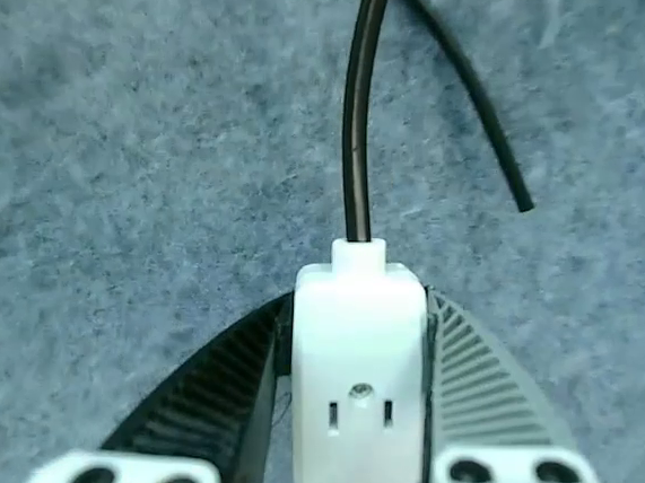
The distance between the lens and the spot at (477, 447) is 7.9 cm.
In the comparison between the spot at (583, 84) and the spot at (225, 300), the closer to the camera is the spot at (583, 84).
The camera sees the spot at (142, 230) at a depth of 14.7 cm.
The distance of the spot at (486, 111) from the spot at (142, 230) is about 9.9 cm.
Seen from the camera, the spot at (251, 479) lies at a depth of 9.0 cm.
